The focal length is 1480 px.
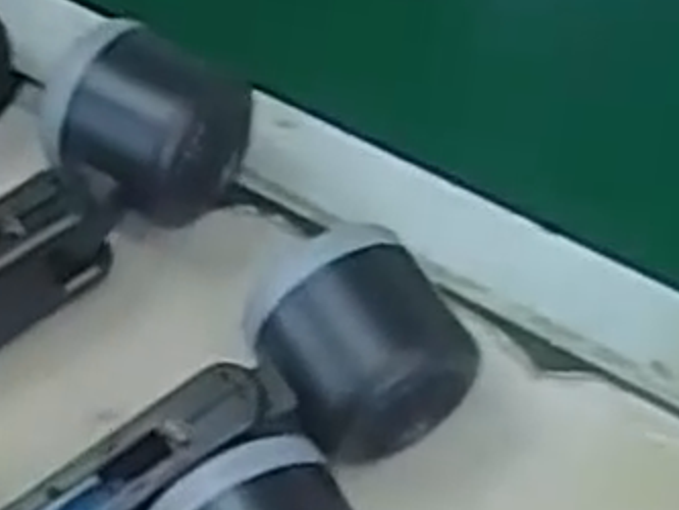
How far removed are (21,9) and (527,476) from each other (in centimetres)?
26.0

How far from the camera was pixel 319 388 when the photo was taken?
430 mm

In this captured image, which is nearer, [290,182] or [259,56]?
[290,182]

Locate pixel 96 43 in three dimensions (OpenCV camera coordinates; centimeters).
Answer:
(-8.0, -7.0, 48.1)

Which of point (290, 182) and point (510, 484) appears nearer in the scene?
point (510, 484)

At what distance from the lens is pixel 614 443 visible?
0.470m

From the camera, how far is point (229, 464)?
1.368 ft

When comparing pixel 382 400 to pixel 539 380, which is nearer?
pixel 382 400

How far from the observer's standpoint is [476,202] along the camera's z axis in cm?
52.1

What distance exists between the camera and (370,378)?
427mm

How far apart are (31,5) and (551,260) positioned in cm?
22.3

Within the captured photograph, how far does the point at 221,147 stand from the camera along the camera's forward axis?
1.653 ft

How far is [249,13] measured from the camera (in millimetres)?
835

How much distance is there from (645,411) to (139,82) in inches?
7.52

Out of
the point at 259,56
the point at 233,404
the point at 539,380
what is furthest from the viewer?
the point at 259,56

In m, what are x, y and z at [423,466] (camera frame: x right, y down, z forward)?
(0.026, 0.066, 0.471)

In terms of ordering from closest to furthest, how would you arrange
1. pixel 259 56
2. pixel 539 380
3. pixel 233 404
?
pixel 233 404 → pixel 539 380 → pixel 259 56

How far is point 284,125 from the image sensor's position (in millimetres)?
538

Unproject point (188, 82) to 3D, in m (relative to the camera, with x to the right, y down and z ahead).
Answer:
(-0.050, -0.057, 0.484)

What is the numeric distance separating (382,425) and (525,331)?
7.4 centimetres

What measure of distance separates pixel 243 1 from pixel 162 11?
4.7cm

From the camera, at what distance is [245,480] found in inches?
16.10

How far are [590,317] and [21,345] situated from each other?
0.613 ft
